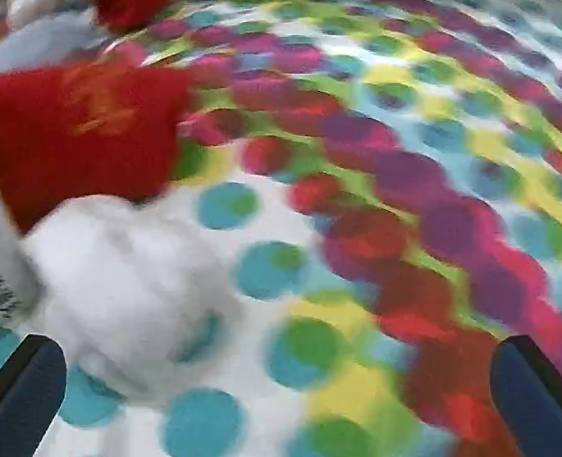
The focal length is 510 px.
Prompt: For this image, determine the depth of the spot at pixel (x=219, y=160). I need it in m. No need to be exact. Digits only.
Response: 0.21

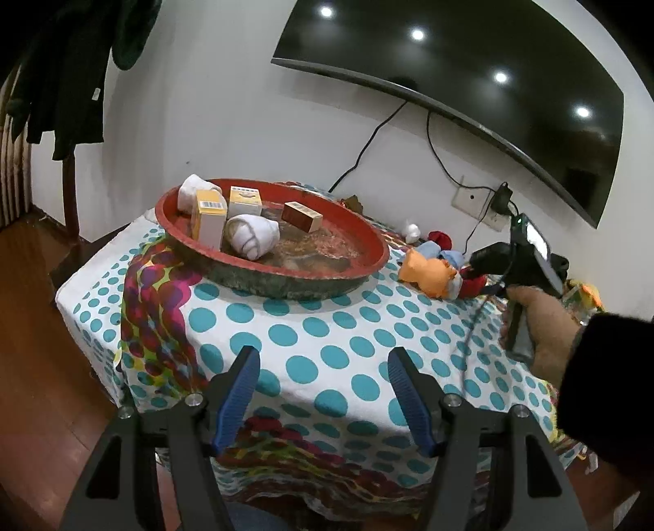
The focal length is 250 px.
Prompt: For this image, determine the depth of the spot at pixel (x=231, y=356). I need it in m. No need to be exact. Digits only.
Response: 0.17

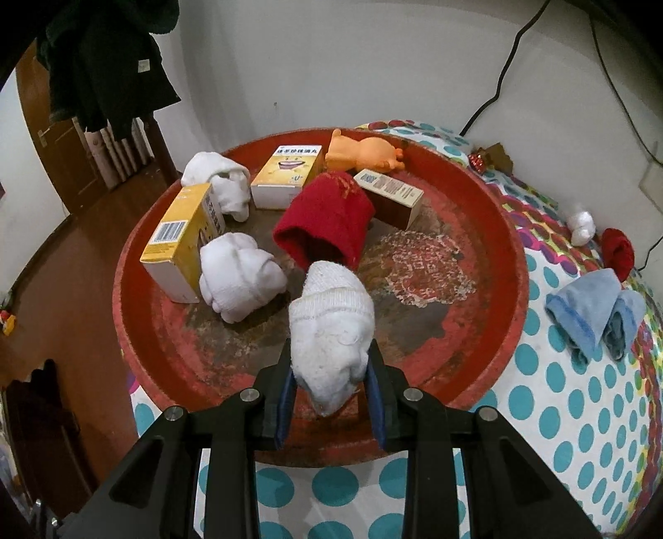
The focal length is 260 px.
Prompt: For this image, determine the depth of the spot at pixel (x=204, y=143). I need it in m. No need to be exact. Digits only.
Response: 0.91

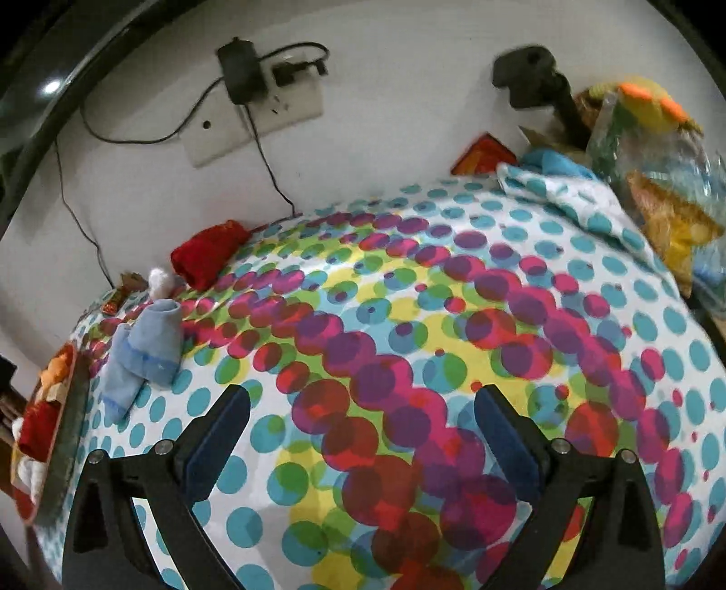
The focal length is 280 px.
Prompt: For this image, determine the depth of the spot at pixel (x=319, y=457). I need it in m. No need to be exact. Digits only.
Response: 0.13

